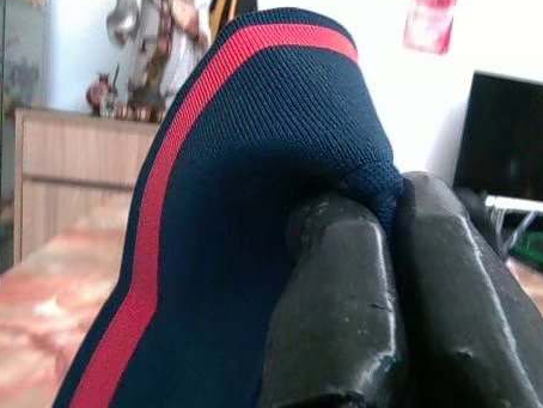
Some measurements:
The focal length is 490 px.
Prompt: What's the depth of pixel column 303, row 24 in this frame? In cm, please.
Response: about 10.4cm

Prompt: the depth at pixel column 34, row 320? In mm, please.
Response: about 442mm

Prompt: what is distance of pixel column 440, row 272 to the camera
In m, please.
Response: about 0.062m

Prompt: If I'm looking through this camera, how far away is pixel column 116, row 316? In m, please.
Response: about 0.127m

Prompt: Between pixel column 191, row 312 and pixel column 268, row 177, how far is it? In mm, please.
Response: about 42mm

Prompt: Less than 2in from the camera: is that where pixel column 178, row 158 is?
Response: no

